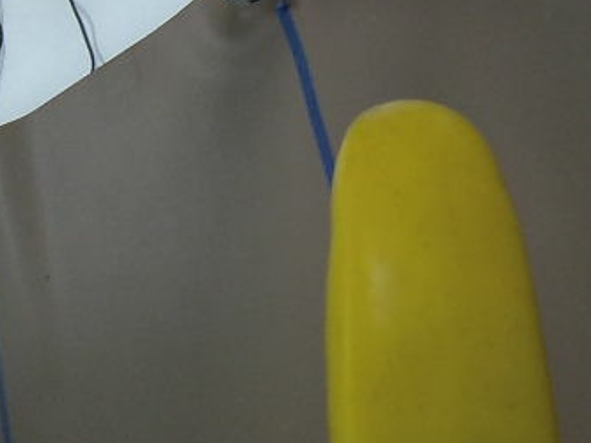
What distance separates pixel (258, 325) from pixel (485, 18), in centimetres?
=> 26.3 cm
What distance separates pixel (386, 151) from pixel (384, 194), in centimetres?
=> 1.1 cm
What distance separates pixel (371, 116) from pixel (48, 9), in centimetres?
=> 86.7 cm
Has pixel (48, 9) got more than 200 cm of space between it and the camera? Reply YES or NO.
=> NO
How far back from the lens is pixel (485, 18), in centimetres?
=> 48.3 cm
